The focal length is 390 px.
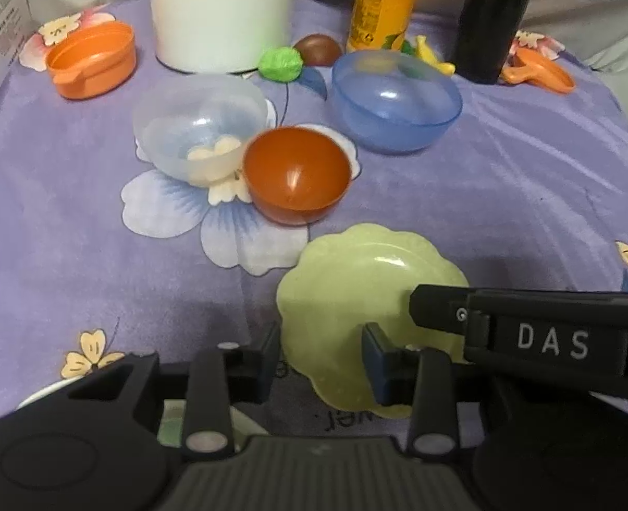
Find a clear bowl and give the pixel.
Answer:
[198,121]

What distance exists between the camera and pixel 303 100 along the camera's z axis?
31.0 cm

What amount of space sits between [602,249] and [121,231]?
36.8cm

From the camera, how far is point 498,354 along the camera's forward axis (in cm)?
8.5

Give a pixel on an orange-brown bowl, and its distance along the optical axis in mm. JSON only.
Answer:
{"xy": [296, 173], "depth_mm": 242}

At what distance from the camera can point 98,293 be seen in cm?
20.0

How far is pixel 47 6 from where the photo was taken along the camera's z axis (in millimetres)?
341

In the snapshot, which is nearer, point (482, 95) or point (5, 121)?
point (5, 121)

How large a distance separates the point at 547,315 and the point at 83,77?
1.164ft

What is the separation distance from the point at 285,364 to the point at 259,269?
0.192ft

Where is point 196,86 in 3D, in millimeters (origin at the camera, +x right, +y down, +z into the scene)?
(-101, -142, 295)

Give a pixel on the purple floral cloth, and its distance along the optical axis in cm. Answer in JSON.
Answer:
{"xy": [549, 193], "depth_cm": 28.7}

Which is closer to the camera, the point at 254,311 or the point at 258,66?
the point at 254,311

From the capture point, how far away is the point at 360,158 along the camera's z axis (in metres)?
0.280

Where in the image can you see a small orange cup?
[90,57]

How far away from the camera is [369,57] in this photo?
0.950 feet

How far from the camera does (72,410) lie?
6.3cm

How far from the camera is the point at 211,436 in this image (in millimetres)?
65

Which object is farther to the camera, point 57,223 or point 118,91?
point 118,91

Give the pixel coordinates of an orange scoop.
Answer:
(539, 71)

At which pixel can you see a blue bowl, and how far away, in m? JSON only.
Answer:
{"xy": [395, 105], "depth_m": 0.321}

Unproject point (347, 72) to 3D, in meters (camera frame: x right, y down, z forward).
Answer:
(0.027, -0.145, 0.283)

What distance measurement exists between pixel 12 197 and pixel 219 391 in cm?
25.9
